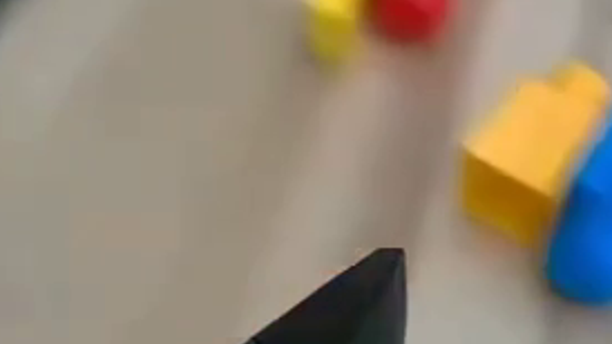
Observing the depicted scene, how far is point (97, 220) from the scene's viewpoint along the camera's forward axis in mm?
246

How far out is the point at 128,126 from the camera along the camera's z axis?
0.874ft

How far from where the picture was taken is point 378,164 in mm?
247

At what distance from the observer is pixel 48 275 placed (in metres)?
0.237

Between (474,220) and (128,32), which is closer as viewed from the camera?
(474,220)

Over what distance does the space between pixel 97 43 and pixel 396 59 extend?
0.111 m

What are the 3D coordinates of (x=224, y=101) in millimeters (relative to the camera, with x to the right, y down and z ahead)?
(-27, -25, 269)

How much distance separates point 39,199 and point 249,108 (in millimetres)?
71

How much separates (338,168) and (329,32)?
0.050 m

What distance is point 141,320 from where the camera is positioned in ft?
0.736

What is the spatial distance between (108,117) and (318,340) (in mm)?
207

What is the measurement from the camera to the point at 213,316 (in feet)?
0.731

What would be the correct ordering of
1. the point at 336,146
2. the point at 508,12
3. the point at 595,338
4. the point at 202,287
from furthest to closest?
1. the point at 508,12
2. the point at 336,146
3. the point at 202,287
4. the point at 595,338

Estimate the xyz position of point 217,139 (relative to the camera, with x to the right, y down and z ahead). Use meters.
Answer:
(-0.028, -0.011, 0.260)

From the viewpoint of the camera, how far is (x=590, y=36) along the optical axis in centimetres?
26.9

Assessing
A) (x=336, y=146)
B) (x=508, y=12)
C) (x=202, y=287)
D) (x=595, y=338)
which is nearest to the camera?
(x=595, y=338)

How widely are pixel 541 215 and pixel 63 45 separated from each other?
7.37 inches

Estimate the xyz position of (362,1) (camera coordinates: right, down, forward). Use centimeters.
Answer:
(2.2, -6.5, 27.9)

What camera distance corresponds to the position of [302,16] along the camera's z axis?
0.952 ft

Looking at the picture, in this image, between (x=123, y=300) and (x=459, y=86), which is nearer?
(x=123, y=300)

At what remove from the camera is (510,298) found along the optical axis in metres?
0.212

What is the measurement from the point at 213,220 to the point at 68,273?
4.3cm

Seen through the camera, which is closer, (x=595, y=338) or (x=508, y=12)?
(x=595, y=338)
